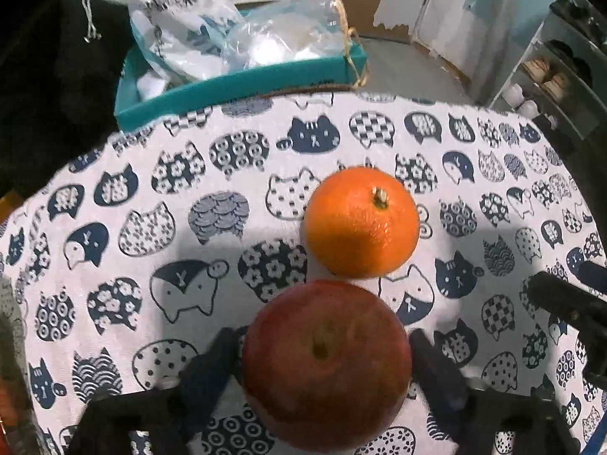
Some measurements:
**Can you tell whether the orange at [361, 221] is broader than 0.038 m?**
Yes

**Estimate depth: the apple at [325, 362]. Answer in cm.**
7.9 cm

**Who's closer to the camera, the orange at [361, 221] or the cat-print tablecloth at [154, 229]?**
The orange

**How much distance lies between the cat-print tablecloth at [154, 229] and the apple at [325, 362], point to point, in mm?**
135 mm

